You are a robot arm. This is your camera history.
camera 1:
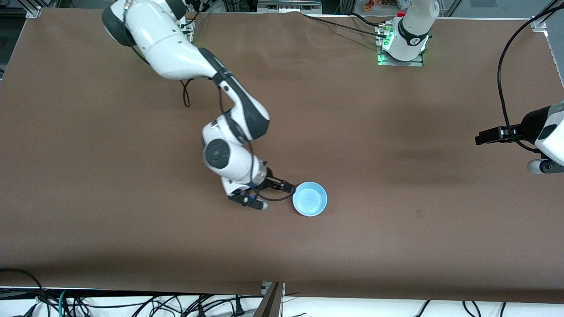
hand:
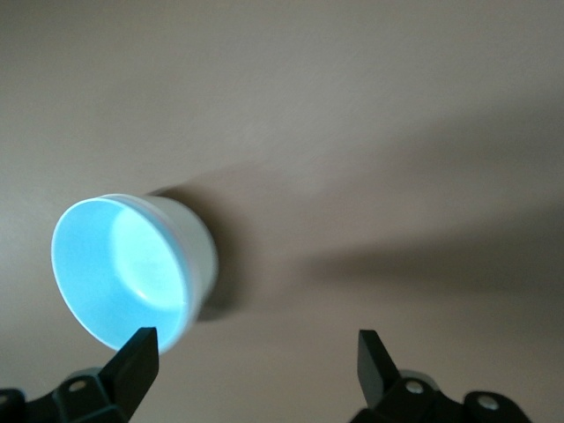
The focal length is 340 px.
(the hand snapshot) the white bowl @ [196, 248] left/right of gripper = Left
